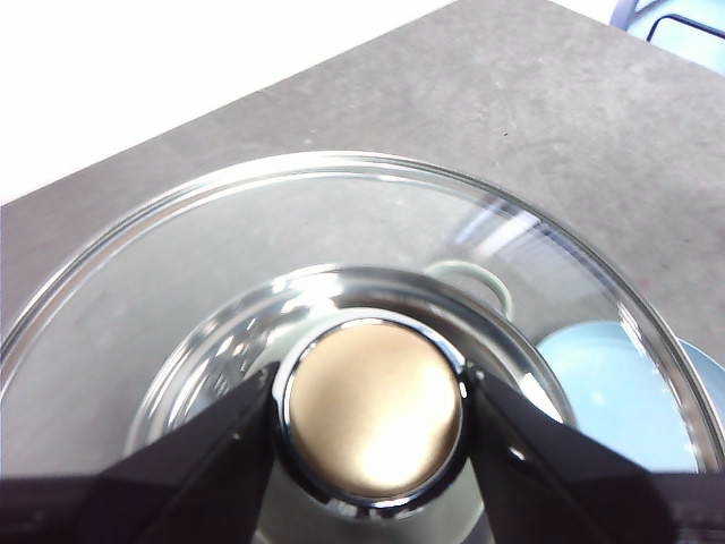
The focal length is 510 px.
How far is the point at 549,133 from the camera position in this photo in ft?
2.243

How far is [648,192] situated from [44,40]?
2.207ft

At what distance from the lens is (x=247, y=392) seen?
110 mm

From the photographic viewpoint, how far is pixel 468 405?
0.119 meters

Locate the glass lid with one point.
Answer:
(158, 294)

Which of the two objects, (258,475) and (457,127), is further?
(457,127)

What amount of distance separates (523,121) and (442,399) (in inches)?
26.04

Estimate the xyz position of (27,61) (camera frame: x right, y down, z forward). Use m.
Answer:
(-0.340, -0.209, 0.509)

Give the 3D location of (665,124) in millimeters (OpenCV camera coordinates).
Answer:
(399, -201, 700)

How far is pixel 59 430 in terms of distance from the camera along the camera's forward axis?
0.414 meters

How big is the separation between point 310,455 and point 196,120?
66.3 cm

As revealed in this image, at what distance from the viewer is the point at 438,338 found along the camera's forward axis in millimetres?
119

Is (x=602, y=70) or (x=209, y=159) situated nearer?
(x=209, y=159)

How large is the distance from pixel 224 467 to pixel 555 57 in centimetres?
86.5

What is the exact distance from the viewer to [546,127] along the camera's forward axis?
691 millimetres

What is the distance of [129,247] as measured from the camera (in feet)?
0.608

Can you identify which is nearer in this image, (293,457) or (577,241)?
(293,457)

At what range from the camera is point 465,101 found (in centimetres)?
72.7
